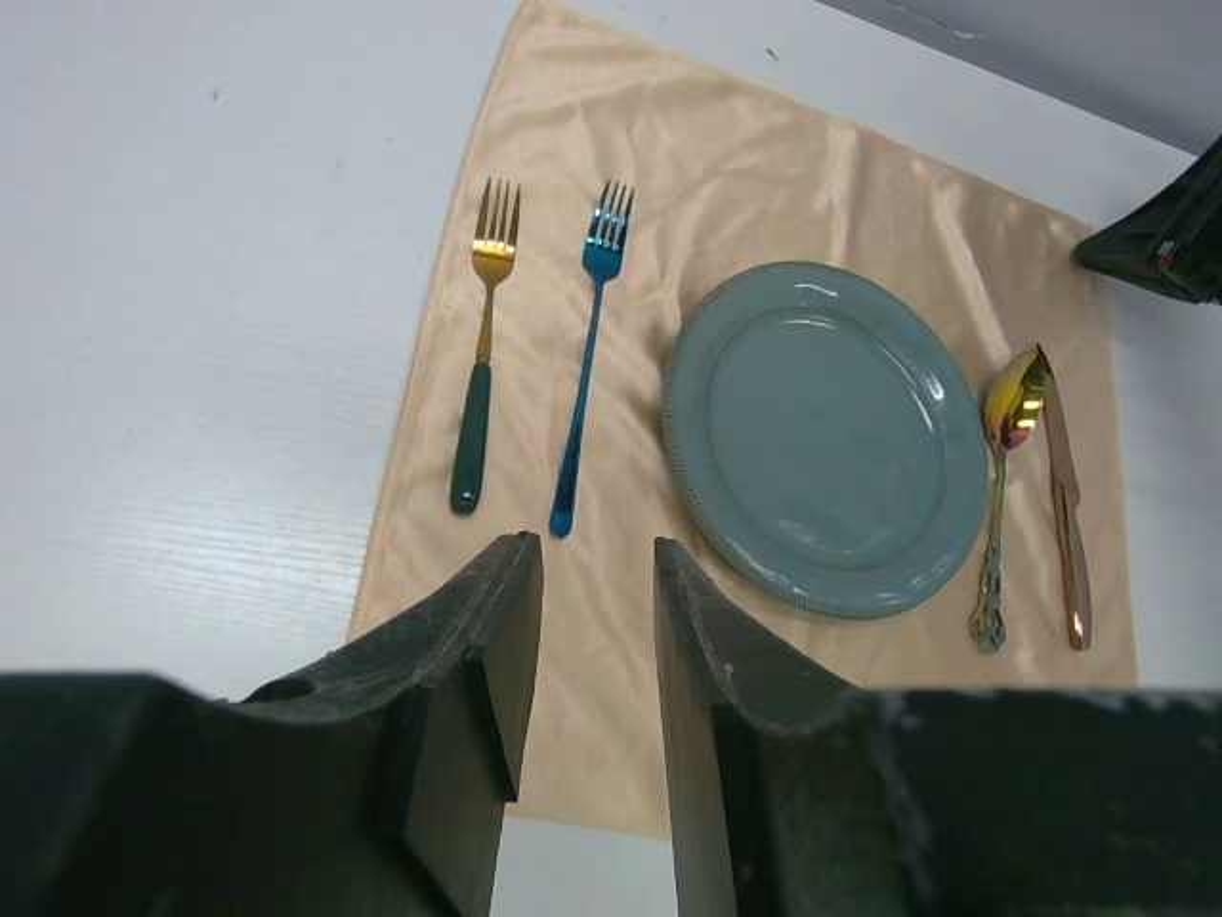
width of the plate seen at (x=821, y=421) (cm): 21.5
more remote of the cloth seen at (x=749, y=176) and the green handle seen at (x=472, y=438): cloth
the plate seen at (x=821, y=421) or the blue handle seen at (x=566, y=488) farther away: plate
